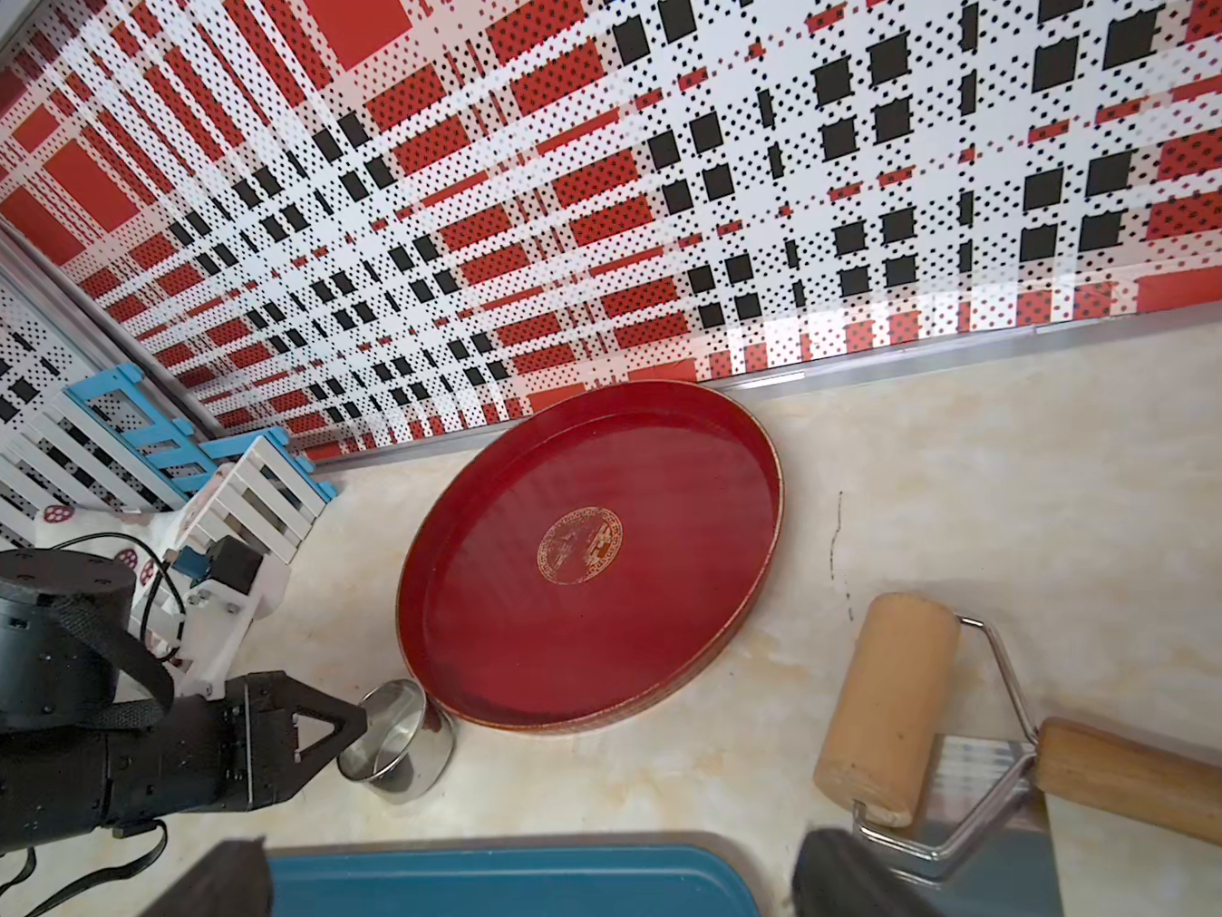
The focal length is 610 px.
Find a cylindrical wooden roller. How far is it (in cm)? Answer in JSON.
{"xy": [872, 768], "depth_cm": 26.0}
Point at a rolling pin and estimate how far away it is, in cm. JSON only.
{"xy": [1198, 806], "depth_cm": 21.7}
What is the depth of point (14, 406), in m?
0.688
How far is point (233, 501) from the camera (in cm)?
61.1
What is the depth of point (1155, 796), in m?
0.224
